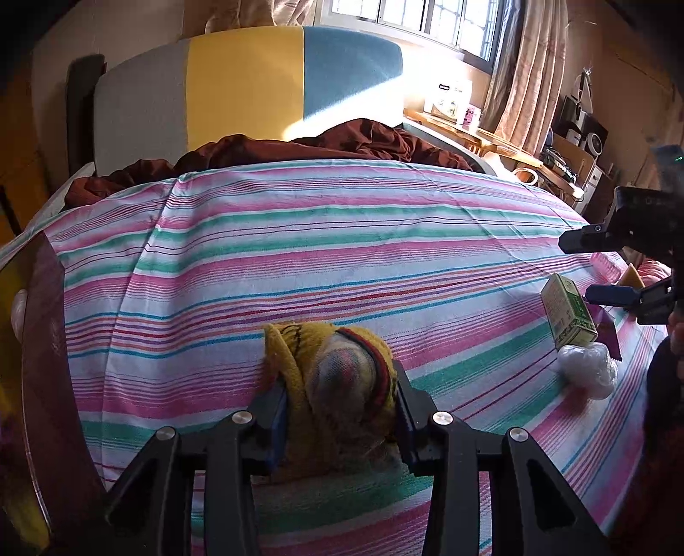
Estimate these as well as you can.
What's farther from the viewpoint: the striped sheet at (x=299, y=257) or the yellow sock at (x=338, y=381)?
The striped sheet
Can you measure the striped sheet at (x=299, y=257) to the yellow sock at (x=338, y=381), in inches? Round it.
5 in
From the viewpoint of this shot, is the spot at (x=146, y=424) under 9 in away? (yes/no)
Yes
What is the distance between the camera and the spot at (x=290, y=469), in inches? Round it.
4 in
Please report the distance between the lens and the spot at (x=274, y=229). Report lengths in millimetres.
215 mm
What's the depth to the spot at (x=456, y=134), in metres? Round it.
0.77 m
